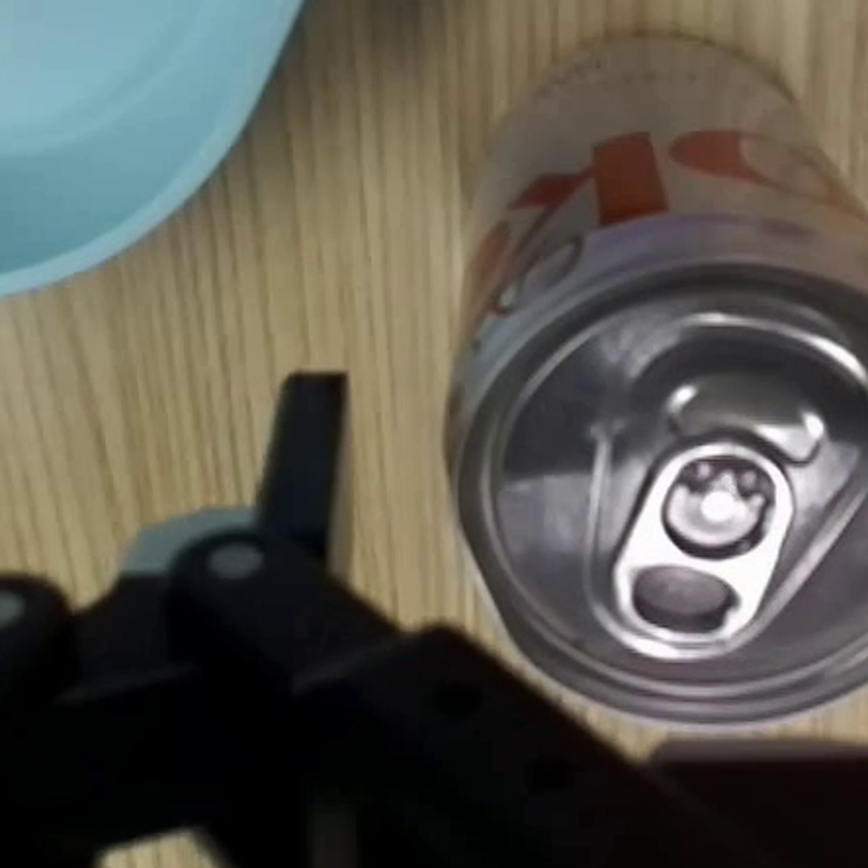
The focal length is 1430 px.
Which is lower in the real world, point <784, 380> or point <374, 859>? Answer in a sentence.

Point <784, 380> is lower.

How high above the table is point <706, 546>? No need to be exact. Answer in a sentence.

Its height is 4 inches.

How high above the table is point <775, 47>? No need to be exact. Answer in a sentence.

Its height is 0 inches.

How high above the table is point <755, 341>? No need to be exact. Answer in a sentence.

It's 4 inches up.

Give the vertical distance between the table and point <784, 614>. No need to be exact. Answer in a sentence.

Its height is 4 inches.

